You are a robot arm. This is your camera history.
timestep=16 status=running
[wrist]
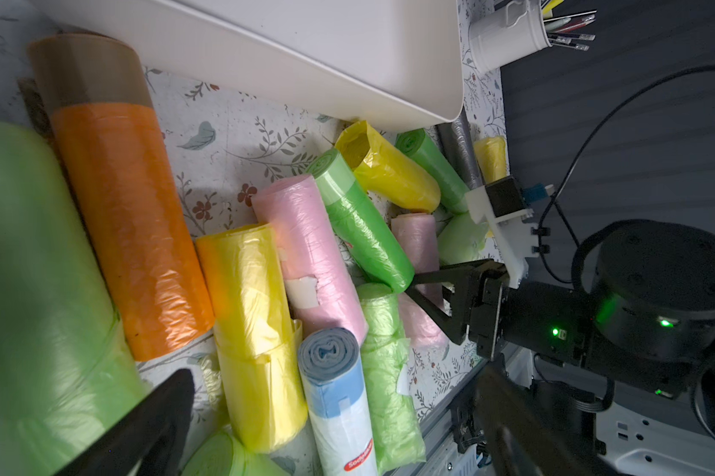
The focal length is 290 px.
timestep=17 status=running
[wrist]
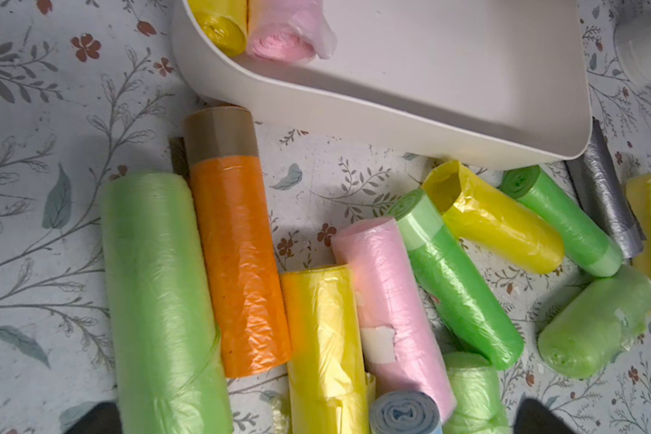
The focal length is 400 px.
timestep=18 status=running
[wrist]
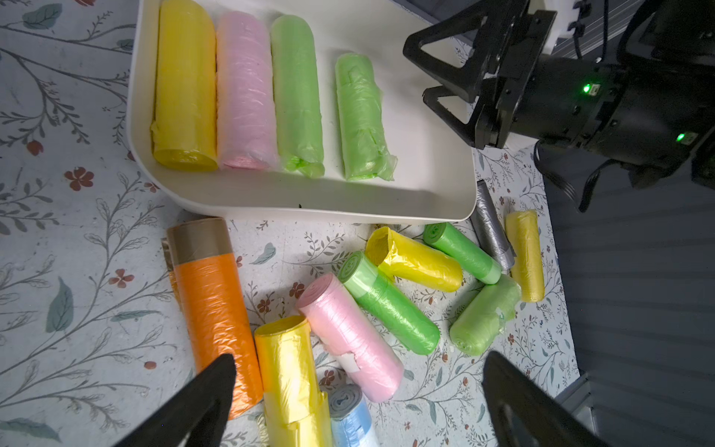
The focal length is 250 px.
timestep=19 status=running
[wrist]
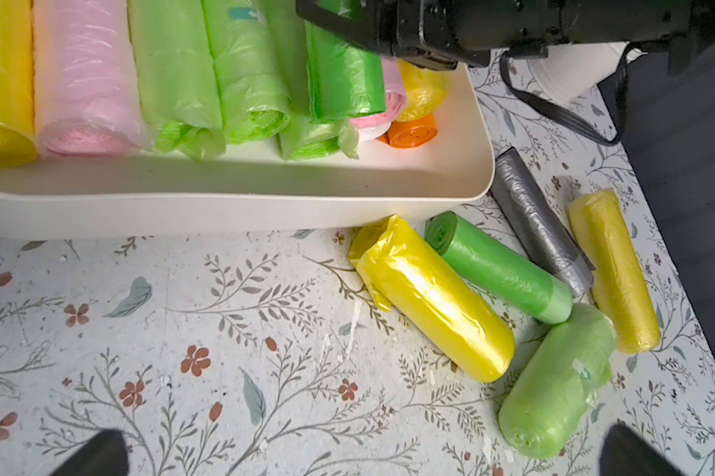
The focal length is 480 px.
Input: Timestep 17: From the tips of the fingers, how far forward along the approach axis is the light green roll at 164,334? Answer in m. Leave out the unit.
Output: 0.084
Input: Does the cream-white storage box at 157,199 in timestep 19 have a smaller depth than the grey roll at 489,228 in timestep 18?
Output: yes
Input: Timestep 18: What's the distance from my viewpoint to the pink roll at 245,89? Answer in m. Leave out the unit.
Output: 0.220
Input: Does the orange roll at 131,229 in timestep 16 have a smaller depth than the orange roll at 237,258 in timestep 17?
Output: yes
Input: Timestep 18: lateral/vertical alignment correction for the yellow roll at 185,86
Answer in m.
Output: 0.137 to the left, 0.090 up
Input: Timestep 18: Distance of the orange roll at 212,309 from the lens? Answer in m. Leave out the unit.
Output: 0.194
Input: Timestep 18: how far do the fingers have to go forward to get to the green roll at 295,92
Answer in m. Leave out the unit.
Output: 0.210
